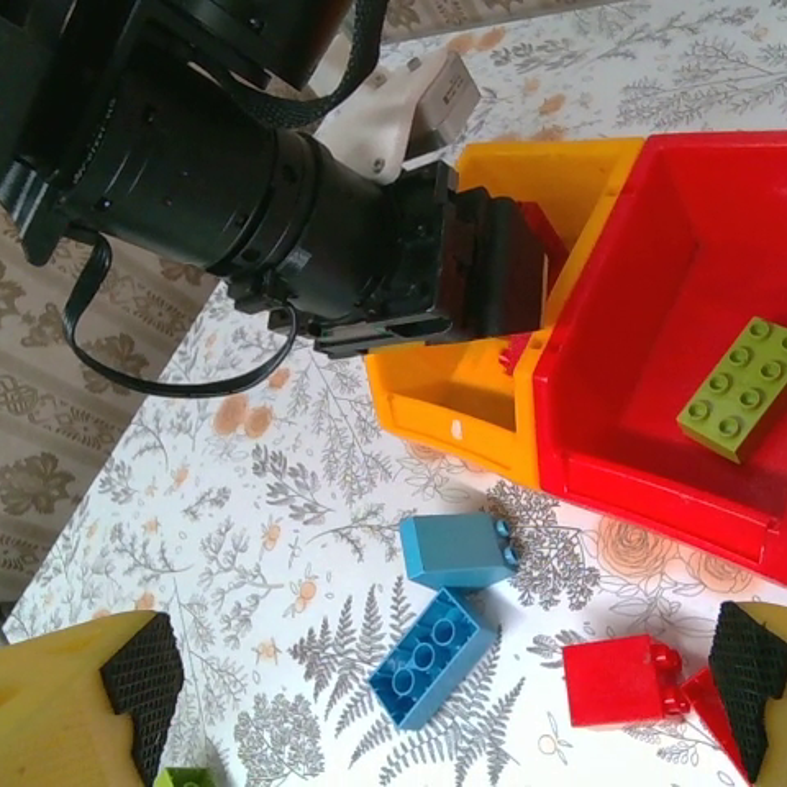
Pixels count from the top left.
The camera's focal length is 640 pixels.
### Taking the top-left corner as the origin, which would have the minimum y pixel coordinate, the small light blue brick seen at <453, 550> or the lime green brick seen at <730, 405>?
the lime green brick

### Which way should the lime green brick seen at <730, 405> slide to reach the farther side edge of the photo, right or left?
left

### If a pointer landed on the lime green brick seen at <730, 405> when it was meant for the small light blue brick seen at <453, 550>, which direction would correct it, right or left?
left

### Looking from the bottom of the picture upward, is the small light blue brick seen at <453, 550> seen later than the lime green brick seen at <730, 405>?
no

